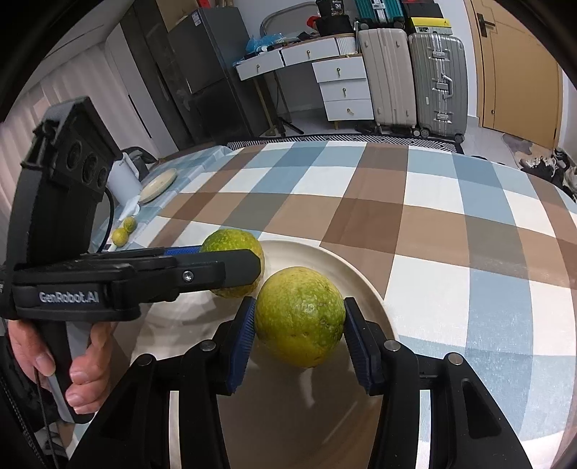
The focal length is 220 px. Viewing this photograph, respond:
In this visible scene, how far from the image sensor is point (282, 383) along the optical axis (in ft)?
0.39

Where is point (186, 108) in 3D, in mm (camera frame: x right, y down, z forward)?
(-1162, -1455, 1724)

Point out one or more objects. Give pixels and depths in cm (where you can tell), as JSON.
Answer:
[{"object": "plate", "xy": [364, 274]}, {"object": "smoother fruit", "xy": [301, 315], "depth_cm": 9.5}]

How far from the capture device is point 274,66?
3.710 feet

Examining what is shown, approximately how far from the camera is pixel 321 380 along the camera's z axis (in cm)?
11.5

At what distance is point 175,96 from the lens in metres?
1.63

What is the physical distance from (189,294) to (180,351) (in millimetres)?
52

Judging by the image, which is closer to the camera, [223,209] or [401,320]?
[401,320]

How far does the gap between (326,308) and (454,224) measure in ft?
0.49

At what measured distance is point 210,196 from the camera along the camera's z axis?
31.4 centimetres

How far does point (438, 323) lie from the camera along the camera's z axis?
4.63 inches

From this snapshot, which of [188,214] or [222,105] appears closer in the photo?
[188,214]

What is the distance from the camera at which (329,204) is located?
222 millimetres

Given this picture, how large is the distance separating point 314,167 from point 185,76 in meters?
2.09

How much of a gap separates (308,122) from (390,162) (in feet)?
5.73

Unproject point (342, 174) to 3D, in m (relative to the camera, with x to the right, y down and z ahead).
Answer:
(0.052, -0.091, 0.254)

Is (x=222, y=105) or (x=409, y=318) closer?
(x=409, y=318)

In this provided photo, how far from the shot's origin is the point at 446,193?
0.618 feet
